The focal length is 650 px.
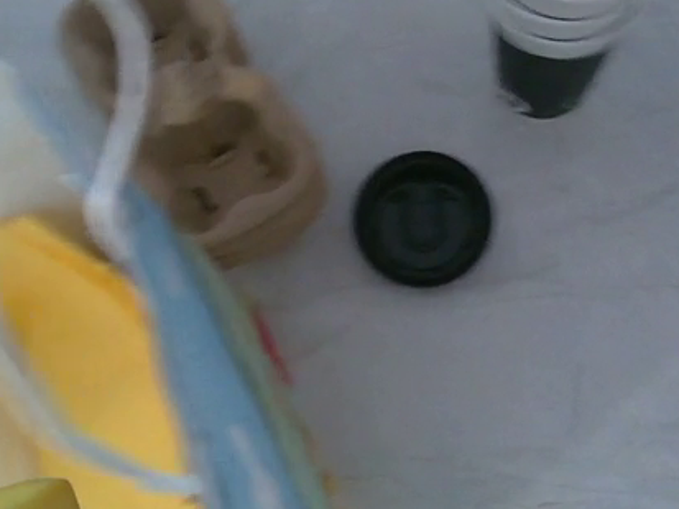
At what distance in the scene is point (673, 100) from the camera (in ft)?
1.42

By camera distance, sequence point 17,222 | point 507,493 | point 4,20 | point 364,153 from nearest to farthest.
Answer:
point 17,222 → point 507,493 → point 364,153 → point 4,20

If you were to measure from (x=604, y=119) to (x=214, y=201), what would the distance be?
271mm

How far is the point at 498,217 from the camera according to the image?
427 millimetres

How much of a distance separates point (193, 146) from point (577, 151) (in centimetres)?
25.6

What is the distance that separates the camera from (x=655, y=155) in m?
0.42

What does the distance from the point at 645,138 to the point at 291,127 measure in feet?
0.79

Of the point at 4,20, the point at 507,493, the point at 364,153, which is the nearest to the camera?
the point at 507,493

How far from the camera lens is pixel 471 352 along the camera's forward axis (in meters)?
0.40

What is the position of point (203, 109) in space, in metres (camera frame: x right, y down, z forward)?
(-0.082, -0.089, 0.403)

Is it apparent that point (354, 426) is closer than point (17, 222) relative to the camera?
No

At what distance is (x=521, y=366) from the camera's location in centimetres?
39.3

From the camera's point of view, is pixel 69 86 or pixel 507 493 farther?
pixel 69 86

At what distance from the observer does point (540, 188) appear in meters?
0.43

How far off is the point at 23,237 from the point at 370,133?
26.6 cm

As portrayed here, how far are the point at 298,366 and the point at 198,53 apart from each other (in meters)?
0.23

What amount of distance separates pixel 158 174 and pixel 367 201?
0.13 metres

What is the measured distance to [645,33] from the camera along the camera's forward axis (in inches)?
17.90

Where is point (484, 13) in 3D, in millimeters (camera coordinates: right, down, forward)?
(109, -181, 482)

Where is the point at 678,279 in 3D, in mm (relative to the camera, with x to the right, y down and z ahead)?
(215, 16, 394)

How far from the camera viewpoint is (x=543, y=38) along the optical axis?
13.44 inches

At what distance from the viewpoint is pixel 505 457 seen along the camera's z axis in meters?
0.38

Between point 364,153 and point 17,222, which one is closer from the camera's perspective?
point 17,222
